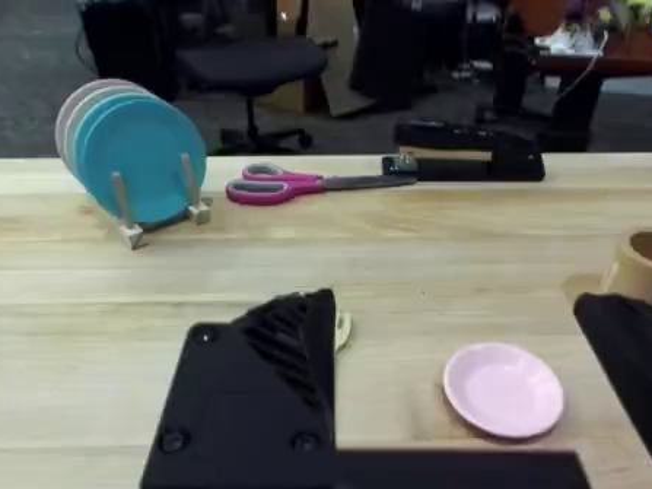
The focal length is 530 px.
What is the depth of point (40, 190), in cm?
59.0
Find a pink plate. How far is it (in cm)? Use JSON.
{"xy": [505, 394], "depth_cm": 36.2}
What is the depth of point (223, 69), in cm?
189.7
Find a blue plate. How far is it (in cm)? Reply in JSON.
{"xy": [134, 139], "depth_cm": 48.0}
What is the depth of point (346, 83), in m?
2.87
